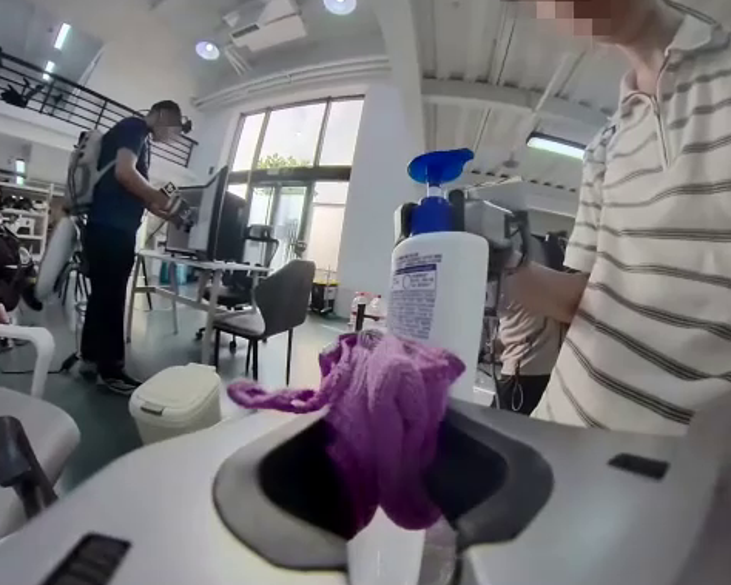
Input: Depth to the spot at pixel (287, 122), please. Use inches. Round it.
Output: Around 175 in.
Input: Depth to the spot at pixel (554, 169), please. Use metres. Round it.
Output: Around 2.49 m.
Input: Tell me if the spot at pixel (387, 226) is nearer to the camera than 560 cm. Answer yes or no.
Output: Yes.
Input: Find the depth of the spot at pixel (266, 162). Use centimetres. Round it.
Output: Around 461 cm.
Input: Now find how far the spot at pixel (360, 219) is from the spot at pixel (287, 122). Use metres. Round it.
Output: Around 3.21 m.
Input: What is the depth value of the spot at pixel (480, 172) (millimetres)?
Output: Around 3176 mm.
